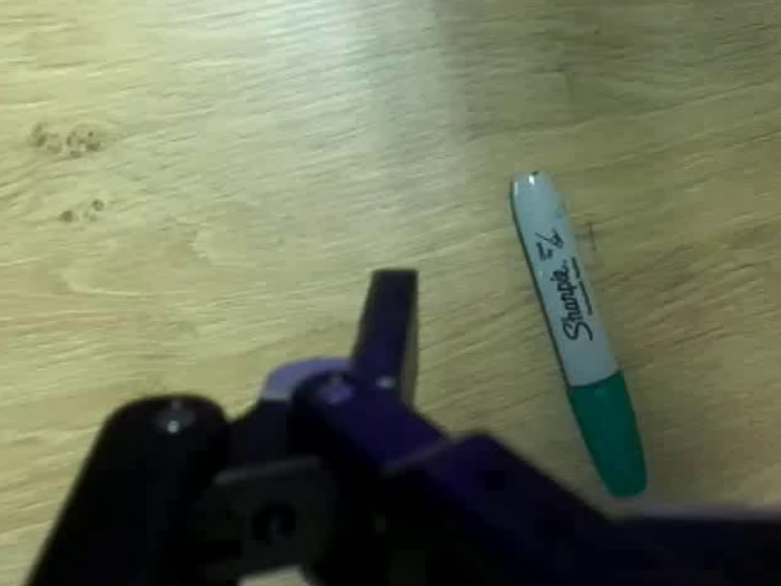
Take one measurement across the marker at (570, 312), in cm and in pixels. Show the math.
Real size: about 13.8 cm
Edge pixels: (526, 175), (630, 495)
Size in the image = sqrt((630 - 526)^2 + (495 - 175)^2) = 336 px
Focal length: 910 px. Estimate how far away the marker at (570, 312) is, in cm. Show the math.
Distance from the camera = focal length * real size / size in the image = 910 * 13.8 / 336 = 37.4 cm
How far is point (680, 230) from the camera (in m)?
0.37
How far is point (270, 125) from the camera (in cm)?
34.1
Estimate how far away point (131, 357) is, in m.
0.34
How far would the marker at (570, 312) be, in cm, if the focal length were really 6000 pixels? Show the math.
Distance from the camera = focal length * real size / size in the image = 6000 * 13.8 / 336 = 246.4 cm
